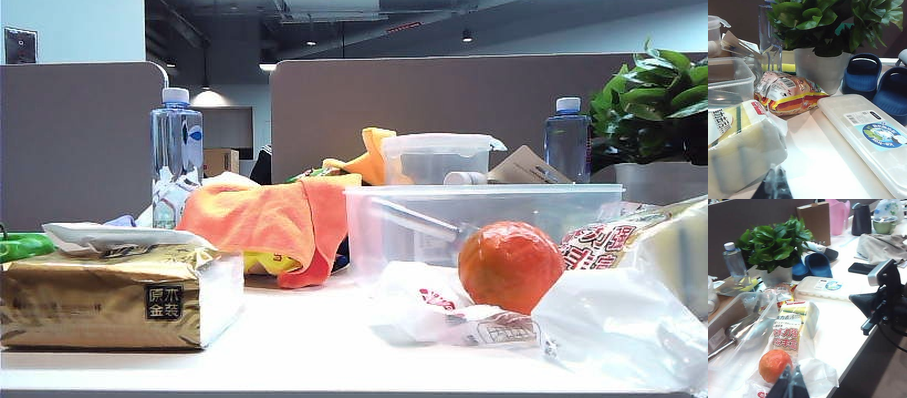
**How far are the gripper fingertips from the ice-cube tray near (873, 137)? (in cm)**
I estimate 24.1 centimeters.

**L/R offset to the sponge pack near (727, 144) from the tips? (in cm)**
Roughly 6.3 centimeters left for the sponge pack near (727, 144).

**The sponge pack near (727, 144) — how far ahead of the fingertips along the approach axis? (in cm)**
Looks like 8.9 centimeters.

